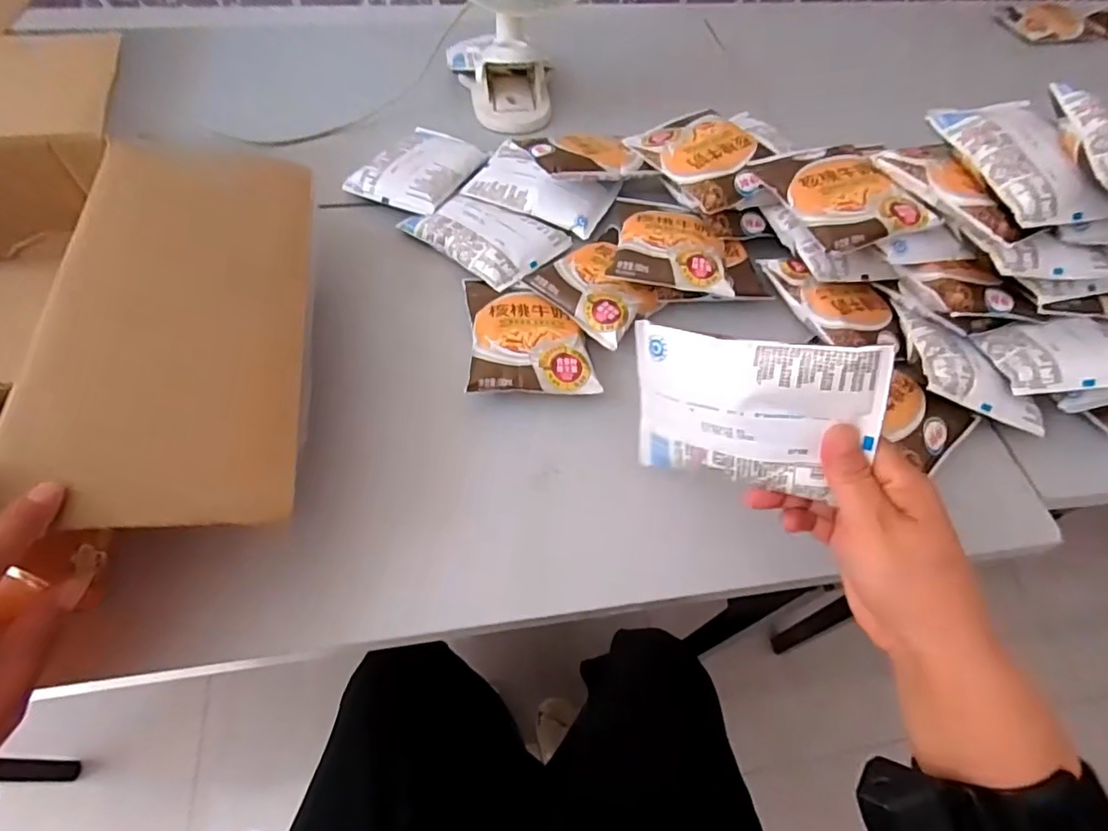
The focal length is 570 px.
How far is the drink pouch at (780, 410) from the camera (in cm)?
32.2
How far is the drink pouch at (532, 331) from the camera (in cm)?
44.7
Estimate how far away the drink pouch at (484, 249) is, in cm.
50.5
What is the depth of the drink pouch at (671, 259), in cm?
48.0
